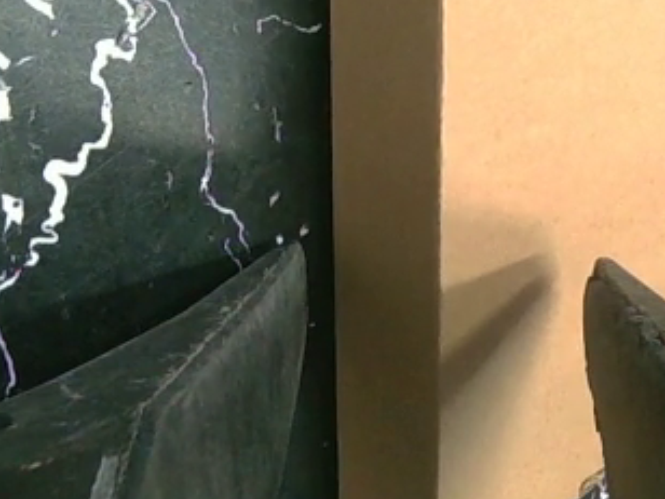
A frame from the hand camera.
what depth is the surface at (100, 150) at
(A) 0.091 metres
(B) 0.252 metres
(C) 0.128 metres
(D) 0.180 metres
C

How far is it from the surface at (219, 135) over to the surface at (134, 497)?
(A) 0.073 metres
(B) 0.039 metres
A

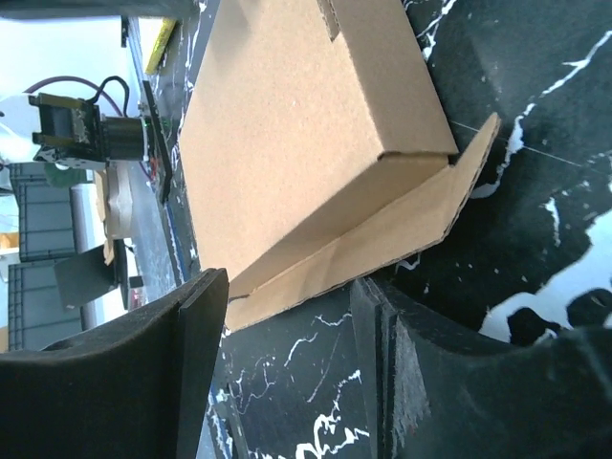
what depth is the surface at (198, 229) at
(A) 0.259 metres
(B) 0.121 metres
A

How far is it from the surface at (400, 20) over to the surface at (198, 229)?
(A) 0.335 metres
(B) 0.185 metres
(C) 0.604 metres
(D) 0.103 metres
B

